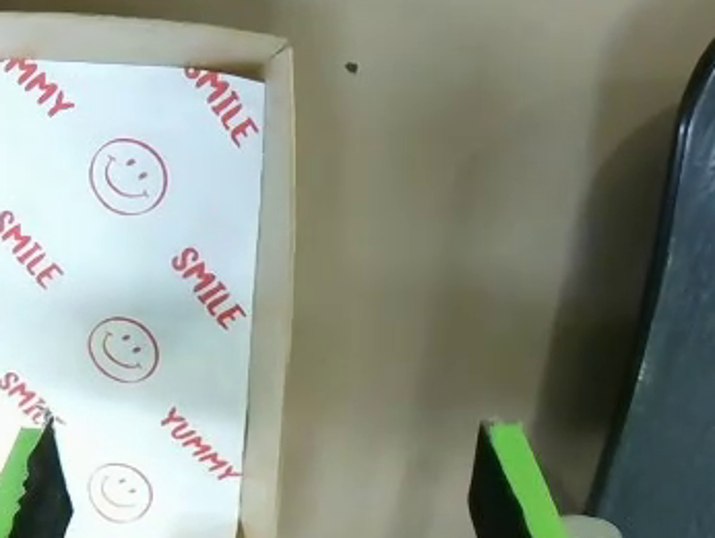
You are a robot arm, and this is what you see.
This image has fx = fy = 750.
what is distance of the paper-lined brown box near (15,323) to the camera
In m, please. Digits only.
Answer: 0.169
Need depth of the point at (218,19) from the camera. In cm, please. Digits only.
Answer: 14.6
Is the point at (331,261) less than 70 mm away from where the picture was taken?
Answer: no
